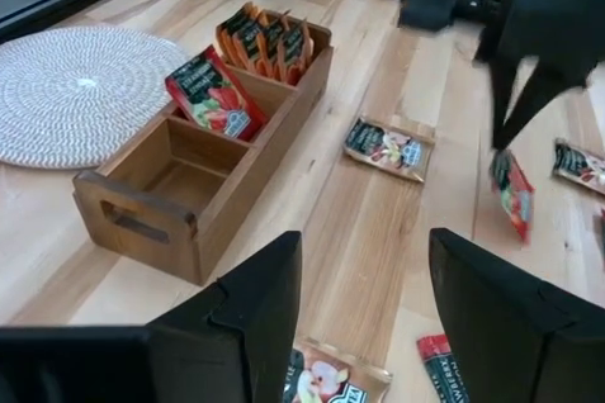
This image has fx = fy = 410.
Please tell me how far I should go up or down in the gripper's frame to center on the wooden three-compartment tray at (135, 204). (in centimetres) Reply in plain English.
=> For the arm to point straight at the wooden three-compartment tray at (135, 204), its up/down shift in the tool frame is 3 centimetres down.
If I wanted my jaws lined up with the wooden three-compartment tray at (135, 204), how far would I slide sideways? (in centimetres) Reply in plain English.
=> Centering the tool tip on the wooden three-compartment tray at (135, 204) calls for a sideways translation of 12 centimetres left.
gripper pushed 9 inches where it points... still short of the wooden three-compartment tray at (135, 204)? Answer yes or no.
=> No
